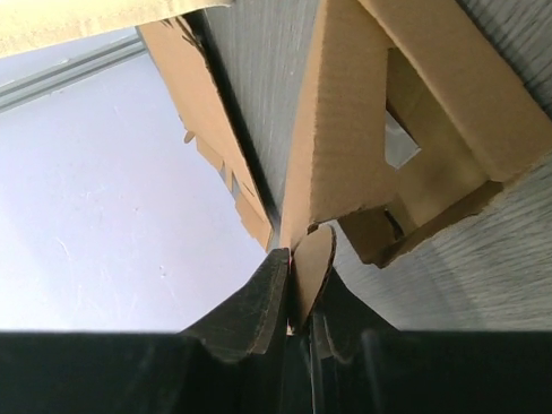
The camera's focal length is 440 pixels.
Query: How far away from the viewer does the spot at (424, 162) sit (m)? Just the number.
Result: 0.174
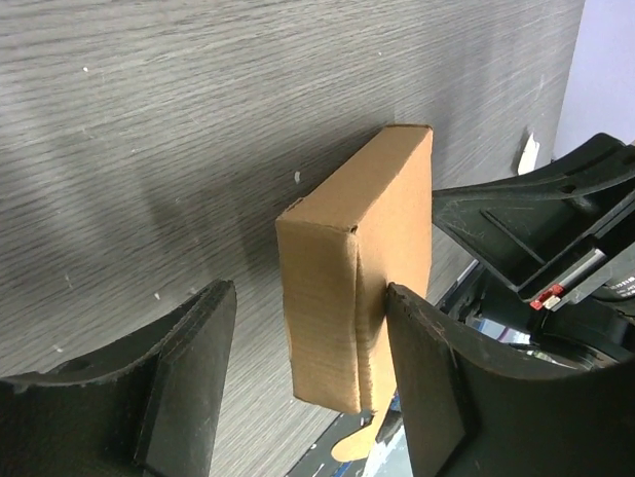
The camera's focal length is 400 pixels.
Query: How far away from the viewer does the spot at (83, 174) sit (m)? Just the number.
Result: 0.118
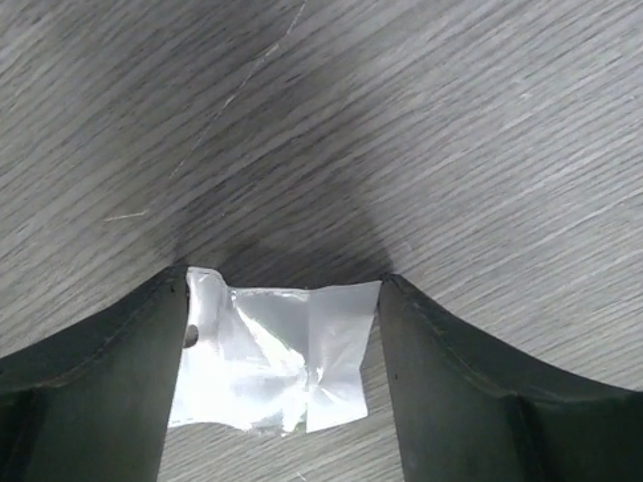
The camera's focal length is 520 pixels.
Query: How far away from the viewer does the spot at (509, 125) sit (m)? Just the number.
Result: 0.134
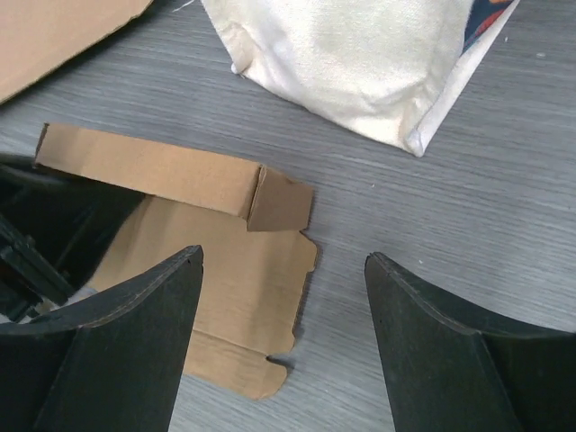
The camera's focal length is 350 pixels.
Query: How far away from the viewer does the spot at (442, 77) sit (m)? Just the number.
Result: 0.154
